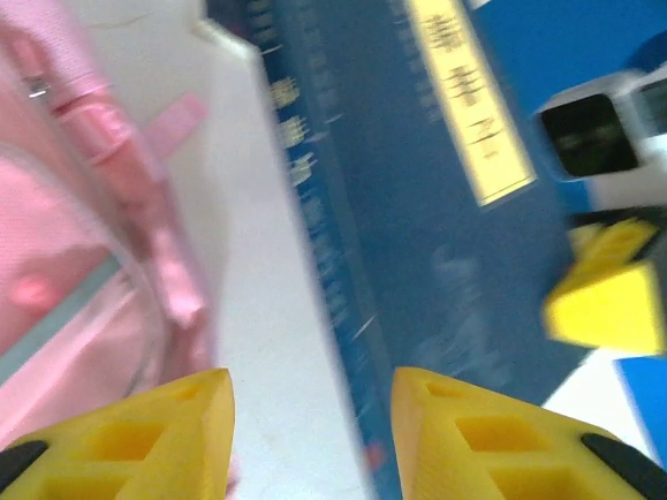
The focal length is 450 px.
| wrist cam up-down from the gripper's centerline to the blue book at pixel column 433, row 214 | 0.4 in up |
| Euclidean distance to the bag at pixel column 69, row 295 from fingertips | 6.7 in |
| the blue book at pixel column 433, row 214 approach-axis distance ahead of gripper | 2.7 in |
